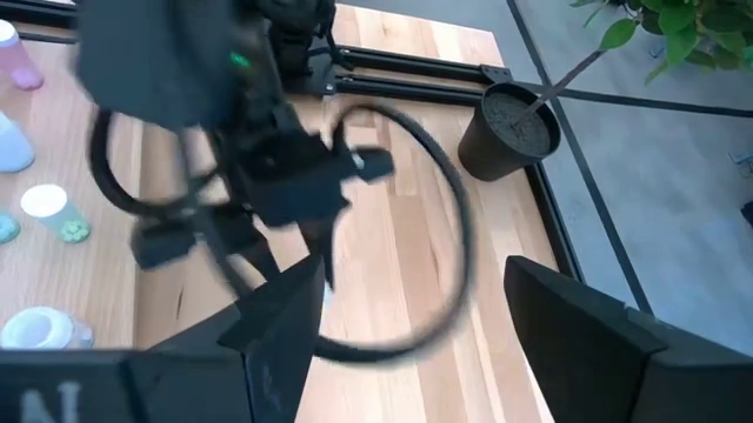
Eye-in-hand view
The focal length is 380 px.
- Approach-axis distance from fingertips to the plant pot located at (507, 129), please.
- 41.7 centimeters
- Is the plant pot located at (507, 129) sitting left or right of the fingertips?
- Right
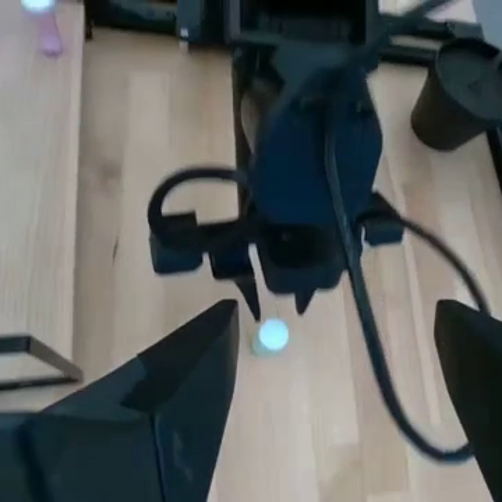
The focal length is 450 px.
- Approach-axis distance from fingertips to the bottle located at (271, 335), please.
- 25.3 centimeters
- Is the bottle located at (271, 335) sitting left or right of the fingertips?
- Left
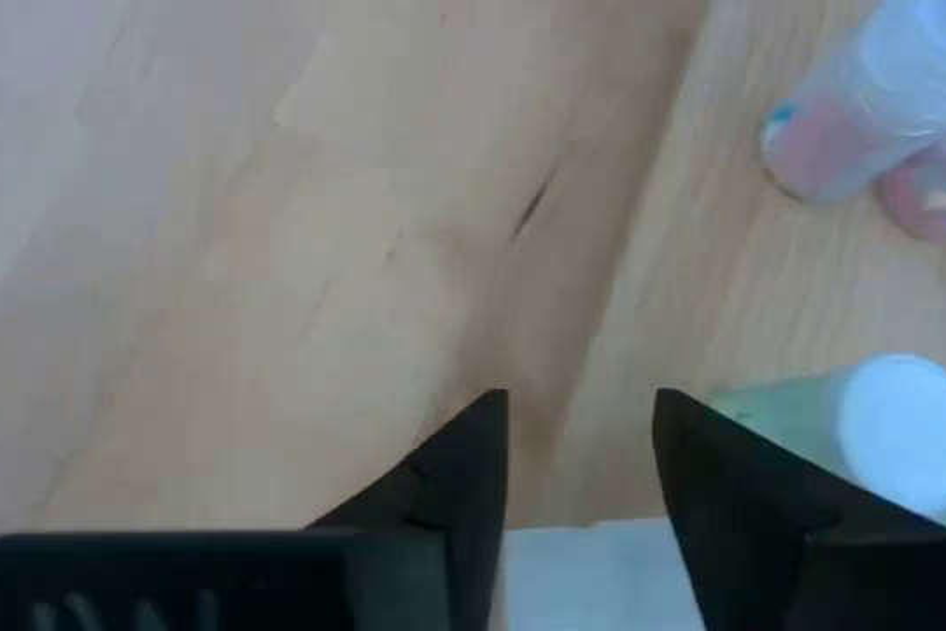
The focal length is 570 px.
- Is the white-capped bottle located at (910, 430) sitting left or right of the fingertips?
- Right
